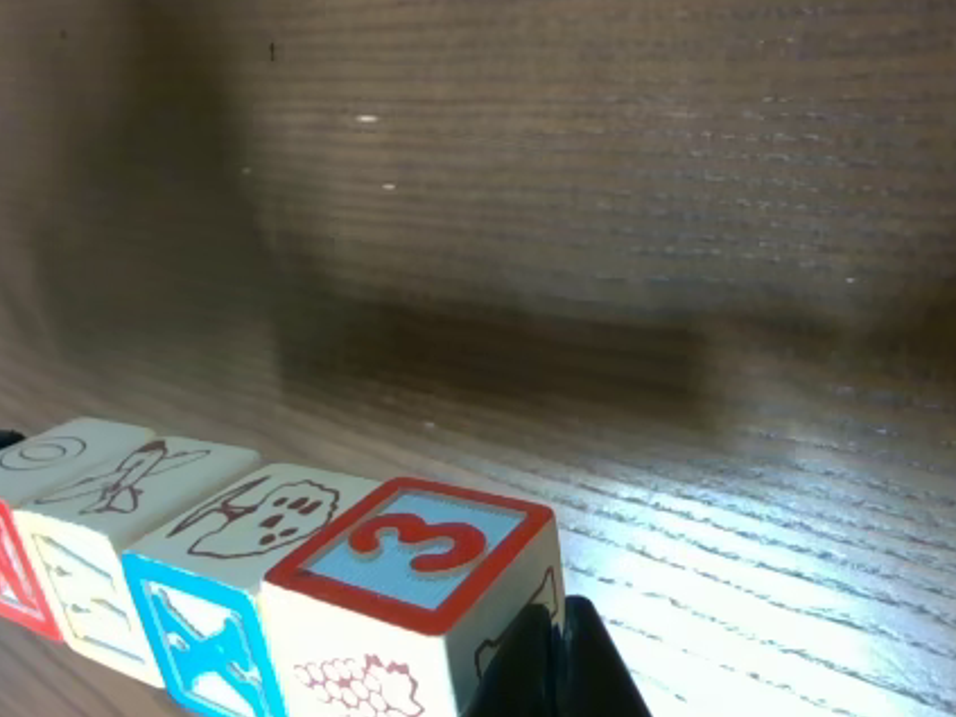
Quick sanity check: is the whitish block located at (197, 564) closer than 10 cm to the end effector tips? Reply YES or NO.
YES
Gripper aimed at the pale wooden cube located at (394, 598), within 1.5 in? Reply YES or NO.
YES
